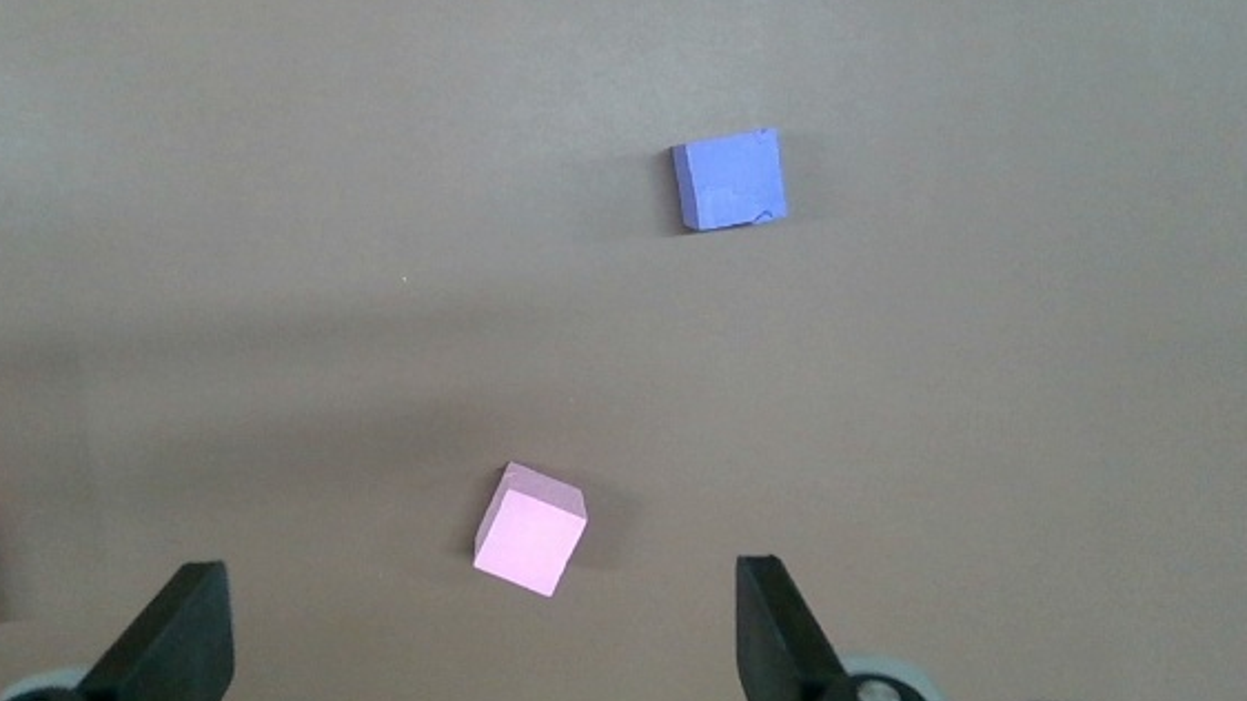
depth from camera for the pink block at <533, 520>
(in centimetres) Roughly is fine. 59 centimetres.
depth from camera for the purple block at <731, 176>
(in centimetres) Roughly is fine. 57 centimetres.
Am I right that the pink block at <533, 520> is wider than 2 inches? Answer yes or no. Yes.
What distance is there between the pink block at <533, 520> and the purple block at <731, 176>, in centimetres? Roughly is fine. 27 centimetres.
